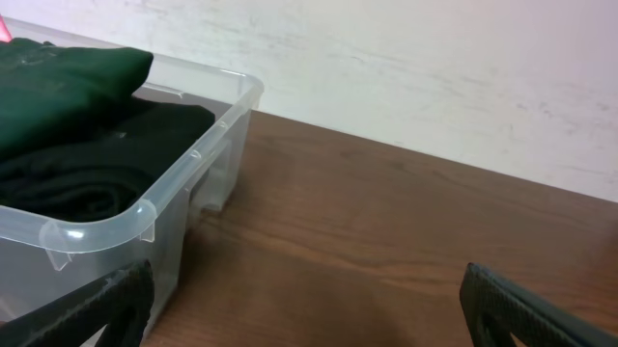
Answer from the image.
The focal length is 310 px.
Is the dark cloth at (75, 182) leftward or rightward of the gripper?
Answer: left
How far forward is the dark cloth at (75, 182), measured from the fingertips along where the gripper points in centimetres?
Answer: 8.7 centimetres
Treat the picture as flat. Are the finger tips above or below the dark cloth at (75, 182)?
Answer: below
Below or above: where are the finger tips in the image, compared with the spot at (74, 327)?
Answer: above
